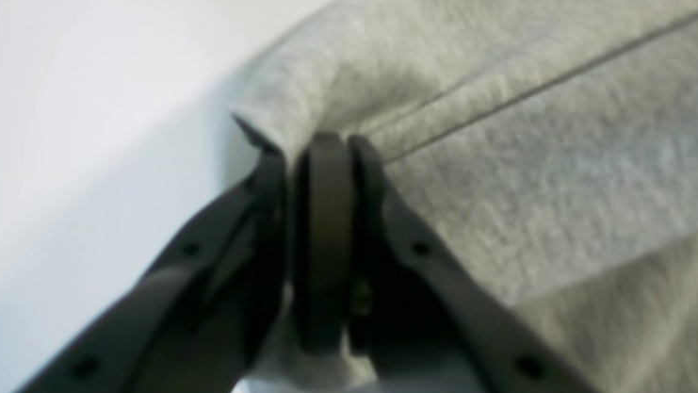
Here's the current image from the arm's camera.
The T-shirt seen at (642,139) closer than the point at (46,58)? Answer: yes
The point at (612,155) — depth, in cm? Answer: 14.6 cm
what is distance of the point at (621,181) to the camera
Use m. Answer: 0.146 m
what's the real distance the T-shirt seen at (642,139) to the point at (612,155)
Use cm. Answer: 0.9 cm
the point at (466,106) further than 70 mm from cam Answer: yes
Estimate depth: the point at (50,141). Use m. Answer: 0.193 m
